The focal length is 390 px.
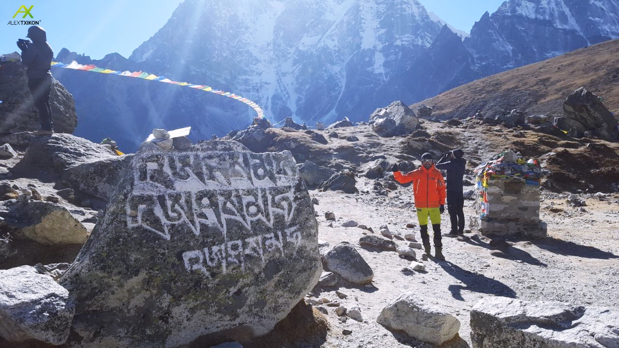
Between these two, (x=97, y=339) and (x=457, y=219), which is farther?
(x=457, y=219)

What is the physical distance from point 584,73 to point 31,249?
61.5 metres

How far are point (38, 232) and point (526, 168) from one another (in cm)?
756

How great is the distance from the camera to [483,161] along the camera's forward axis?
59.3ft

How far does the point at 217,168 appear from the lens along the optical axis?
9.62ft

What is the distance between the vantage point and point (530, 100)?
155 ft

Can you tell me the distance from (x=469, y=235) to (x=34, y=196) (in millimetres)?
7134

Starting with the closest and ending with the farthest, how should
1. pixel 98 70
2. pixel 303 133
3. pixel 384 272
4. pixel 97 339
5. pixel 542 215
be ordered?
pixel 97 339, pixel 384 272, pixel 542 215, pixel 98 70, pixel 303 133

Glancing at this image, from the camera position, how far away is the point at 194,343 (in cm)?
260

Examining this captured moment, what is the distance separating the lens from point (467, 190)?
39.8ft

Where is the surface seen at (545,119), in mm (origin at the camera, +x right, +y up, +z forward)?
(14963, 3446, 24656)

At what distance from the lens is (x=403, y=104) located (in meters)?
25.9

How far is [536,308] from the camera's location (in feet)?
8.50

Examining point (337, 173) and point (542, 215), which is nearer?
point (542, 215)

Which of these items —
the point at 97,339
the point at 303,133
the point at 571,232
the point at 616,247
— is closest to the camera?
the point at 97,339

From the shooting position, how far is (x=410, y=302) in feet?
10.7

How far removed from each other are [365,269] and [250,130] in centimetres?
2182

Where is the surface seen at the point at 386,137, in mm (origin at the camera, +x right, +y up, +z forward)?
(4498, 2114, 22844)

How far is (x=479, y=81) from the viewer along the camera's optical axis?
2596 inches

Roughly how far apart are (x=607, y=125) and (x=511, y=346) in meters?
24.2

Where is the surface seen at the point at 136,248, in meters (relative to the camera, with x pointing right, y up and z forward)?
(-1.11, -0.48, 2.50)

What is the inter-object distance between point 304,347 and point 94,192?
4.83 m

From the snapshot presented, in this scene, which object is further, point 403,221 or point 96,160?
point 403,221
